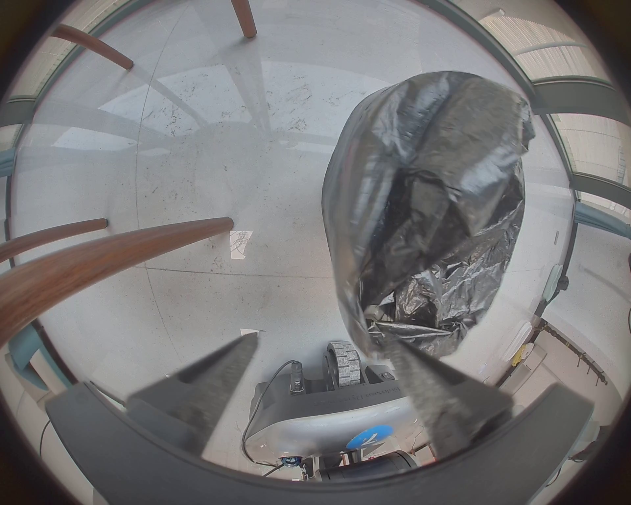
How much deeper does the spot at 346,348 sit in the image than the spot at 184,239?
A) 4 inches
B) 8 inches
B) 8 inches
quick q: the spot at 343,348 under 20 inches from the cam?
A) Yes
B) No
A) Yes
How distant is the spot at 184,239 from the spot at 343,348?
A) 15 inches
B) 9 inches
A) 15 inches
